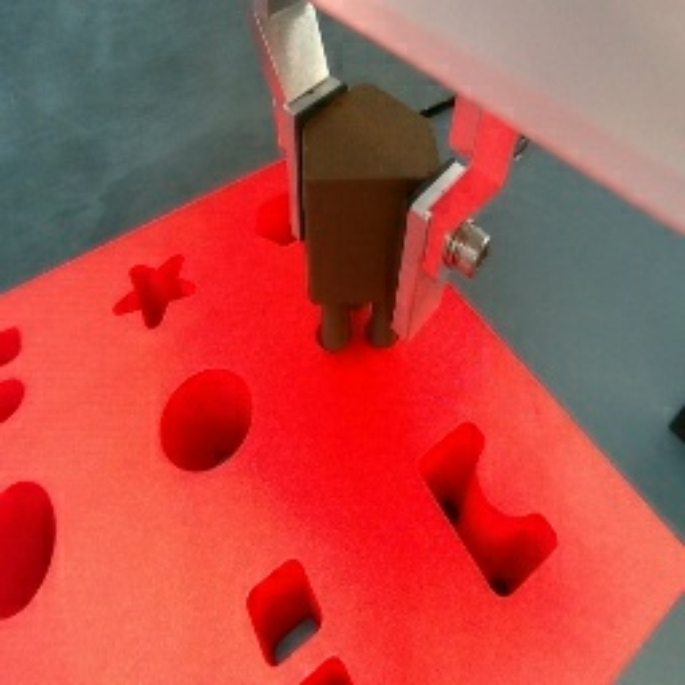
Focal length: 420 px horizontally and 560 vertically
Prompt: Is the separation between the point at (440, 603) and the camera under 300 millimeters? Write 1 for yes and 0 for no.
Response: 1

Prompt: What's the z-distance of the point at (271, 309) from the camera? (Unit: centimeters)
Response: Roughly 18.6 centimeters from the viewpoint.

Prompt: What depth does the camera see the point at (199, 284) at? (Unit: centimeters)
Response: The point at (199, 284) sits about 19.6 centimeters away.

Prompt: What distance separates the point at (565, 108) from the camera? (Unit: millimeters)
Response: About 61 millimeters from the camera.

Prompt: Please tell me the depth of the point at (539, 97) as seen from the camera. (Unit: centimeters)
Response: Roughly 6.3 centimeters.

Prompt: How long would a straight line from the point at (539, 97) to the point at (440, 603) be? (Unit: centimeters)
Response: Around 10.4 centimeters, point to point.

